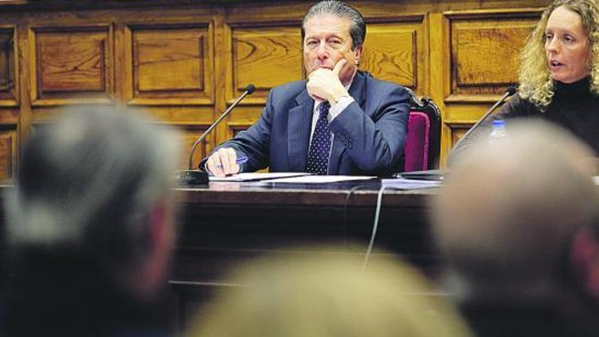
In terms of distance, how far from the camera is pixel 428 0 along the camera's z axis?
27.1 ft

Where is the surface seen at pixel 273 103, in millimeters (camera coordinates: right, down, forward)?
(-89, -222, 5961)

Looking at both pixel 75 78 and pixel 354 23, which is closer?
pixel 354 23

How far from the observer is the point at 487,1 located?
8.17 meters

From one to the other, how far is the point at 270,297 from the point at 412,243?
2486mm

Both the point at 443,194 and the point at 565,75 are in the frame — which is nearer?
the point at 443,194

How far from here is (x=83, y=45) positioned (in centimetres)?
912

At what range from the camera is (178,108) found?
8.94 m

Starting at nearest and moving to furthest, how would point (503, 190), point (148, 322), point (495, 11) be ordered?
point (503, 190) < point (148, 322) < point (495, 11)

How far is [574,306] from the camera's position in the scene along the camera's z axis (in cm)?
98

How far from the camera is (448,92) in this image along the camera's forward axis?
8.33 m

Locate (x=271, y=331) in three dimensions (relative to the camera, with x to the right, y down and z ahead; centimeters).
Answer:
(-1, 8, 89)

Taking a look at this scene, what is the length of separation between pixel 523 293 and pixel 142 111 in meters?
0.44

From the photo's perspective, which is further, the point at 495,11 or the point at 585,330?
the point at 495,11

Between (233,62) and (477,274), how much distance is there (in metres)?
7.80

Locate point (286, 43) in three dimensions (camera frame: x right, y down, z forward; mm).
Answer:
(-62, -613, 8641)

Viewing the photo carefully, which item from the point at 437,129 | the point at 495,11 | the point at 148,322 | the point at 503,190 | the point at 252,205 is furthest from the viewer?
the point at 495,11

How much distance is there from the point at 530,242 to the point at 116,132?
367 millimetres

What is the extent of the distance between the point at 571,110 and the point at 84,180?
489cm

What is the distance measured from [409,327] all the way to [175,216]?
0.45 metres

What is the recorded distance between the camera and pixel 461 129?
27.3 ft

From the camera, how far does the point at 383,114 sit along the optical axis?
18.6 ft

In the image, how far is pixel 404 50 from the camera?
8.37 metres
